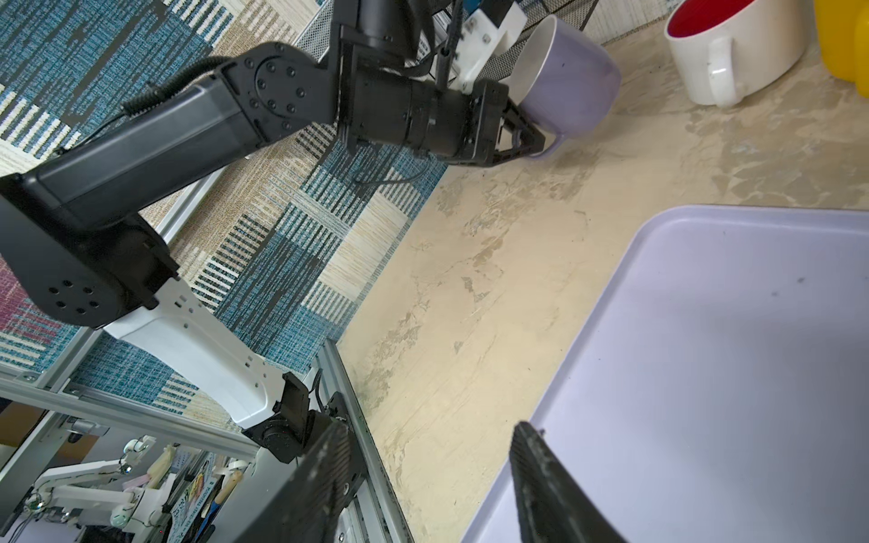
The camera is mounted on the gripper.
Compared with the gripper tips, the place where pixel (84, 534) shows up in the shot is lower.
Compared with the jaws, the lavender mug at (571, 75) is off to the right.
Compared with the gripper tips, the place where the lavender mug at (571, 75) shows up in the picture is higher.
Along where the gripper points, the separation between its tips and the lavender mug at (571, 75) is 10.8 in.
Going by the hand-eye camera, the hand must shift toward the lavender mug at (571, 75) up.
